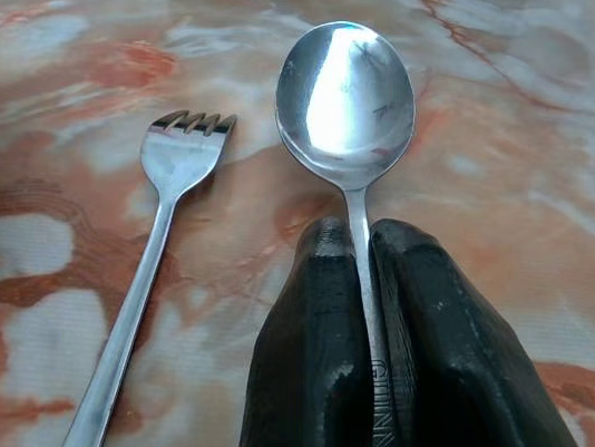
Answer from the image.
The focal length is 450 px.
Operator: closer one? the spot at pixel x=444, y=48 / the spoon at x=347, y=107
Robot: The spoon at x=347, y=107.
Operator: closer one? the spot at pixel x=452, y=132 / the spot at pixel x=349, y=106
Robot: The spot at pixel x=349, y=106.
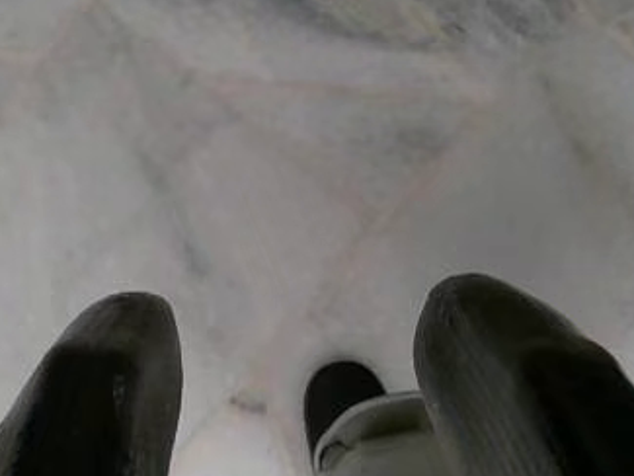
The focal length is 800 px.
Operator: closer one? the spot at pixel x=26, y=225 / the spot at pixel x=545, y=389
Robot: The spot at pixel x=545, y=389.
